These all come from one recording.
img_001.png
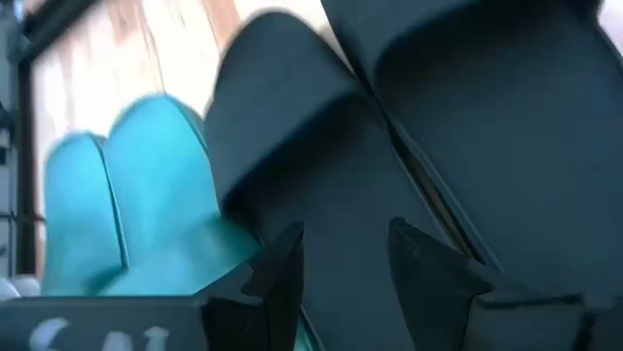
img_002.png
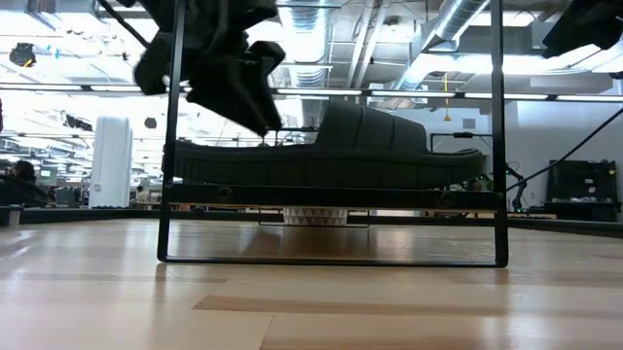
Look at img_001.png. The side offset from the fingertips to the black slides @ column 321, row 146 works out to 0.007 m to the left.
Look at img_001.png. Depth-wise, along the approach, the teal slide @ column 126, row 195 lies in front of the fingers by 0.102 m.
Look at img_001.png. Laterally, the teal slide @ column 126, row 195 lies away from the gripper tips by 0.140 m to the left.
